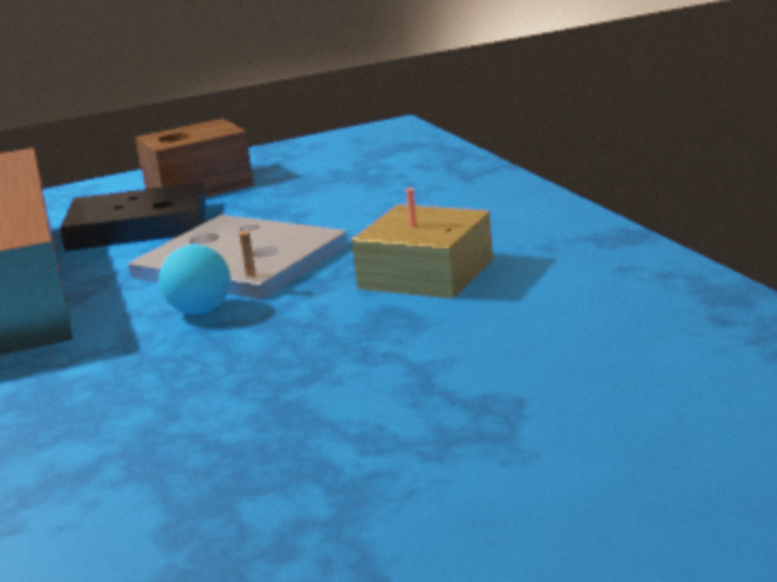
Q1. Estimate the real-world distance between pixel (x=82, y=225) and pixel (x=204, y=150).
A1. About 116mm.

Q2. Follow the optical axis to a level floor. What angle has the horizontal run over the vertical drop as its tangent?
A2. About 67°.

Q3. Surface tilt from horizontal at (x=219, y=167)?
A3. About 90°.

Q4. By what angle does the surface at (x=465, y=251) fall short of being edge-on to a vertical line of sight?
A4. About 1°.

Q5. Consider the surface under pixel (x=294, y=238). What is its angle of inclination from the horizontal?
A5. About 0°.

